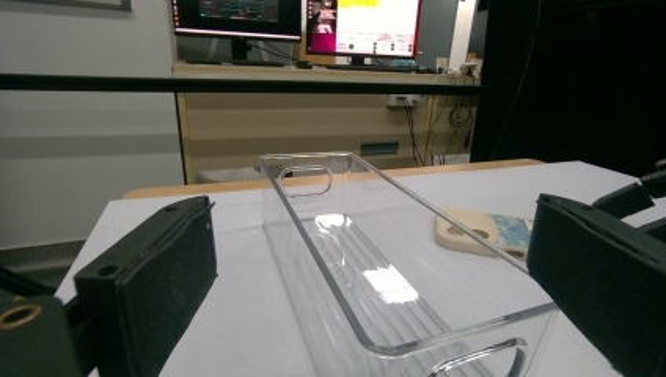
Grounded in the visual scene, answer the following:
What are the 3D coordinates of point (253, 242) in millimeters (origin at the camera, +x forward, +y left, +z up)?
(327, 77, -52)

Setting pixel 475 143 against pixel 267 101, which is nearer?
pixel 267 101

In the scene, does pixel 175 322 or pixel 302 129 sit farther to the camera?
pixel 302 129

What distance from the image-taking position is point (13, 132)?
1.142 m

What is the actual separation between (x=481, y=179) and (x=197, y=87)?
87.6cm

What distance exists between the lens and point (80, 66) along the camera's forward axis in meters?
1.145

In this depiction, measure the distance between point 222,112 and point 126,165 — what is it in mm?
418

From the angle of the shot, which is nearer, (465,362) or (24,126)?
(465,362)

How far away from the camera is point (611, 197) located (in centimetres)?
30.2

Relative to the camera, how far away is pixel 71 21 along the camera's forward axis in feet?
3.603

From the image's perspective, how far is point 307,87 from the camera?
1.165m

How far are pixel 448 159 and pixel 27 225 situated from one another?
1.910 m

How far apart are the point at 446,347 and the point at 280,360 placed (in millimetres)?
113

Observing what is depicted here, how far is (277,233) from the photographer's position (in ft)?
0.880

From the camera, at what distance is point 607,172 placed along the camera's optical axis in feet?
1.988

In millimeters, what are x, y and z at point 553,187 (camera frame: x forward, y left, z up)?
(520, -337, 1)

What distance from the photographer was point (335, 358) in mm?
153
